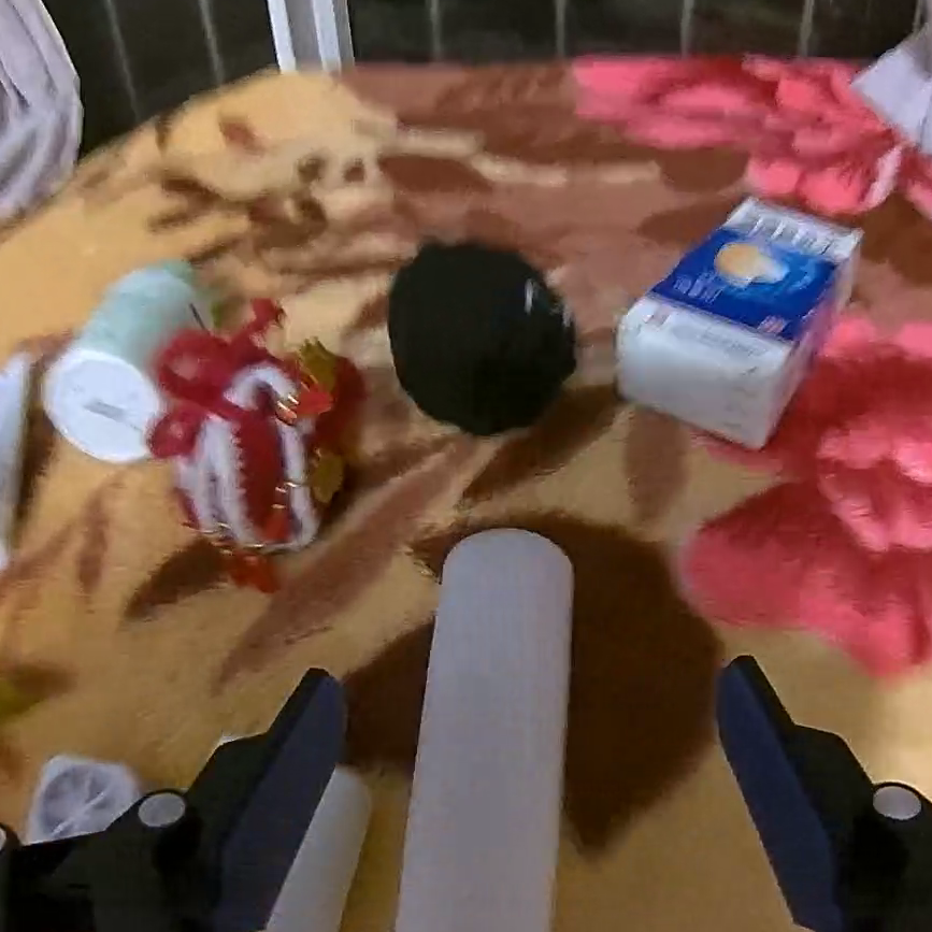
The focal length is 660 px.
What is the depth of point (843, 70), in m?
0.345
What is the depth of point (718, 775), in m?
0.141
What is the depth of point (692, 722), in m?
0.149
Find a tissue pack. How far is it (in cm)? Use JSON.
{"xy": [741, 325], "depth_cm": 18.3}
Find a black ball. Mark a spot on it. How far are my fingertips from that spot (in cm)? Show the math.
Where the fingertips would meet: at (536, 694), depth ≈ 12.9 cm
Black ball: at (483, 341), depth ≈ 17.5 cm
Ahead = object depth - fingertip depth = 17.5 - 12.9 = 4.6 cm
Right of the fingertips ≈ -1.4 cm
Down from the fingertips ≈ -8.3 cm
Distance = √(ahead² + right² + down²) = √(4.6² + (-1.4)² + (-8.3)²) = 9.6 cm
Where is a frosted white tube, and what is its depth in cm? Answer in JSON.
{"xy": [493, 765], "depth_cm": 12.2}
